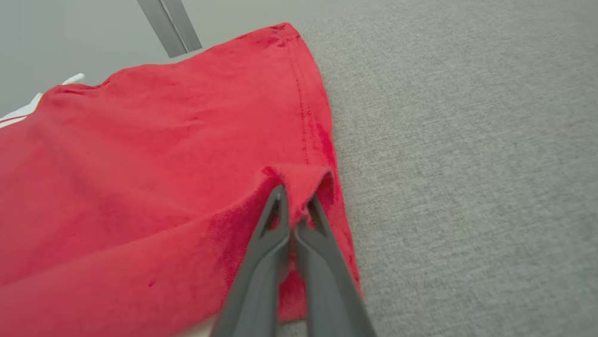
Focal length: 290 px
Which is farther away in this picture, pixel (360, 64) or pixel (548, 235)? Pixel (360, 64).
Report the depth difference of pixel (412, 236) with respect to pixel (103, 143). -2.7 inches.
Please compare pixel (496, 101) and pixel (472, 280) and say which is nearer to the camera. Pixel (472, 280).
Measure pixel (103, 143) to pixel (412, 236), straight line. 7.9 inches.
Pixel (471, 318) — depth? 4.1 inches.
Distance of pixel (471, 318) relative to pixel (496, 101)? 4.6 inches.
